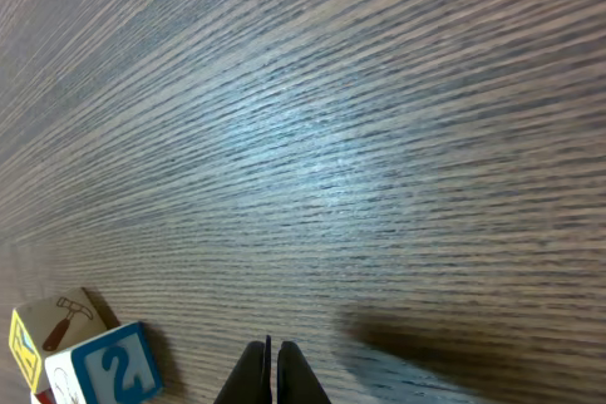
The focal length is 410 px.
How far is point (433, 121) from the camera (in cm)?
7.9
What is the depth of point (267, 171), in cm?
10.8
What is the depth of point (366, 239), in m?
0.093
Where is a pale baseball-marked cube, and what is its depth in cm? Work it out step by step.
Position in the image: (103, 373)
Opposite edges: (55, 395), (153, 361)
Span in the image = √((153 - 55)² + (395 - 361)²) = 104 px
Real span ≈ 3.9 cm
Depth = focal length × real span / span in the image = 410 × 3.9 / 104 = 15.4 cm
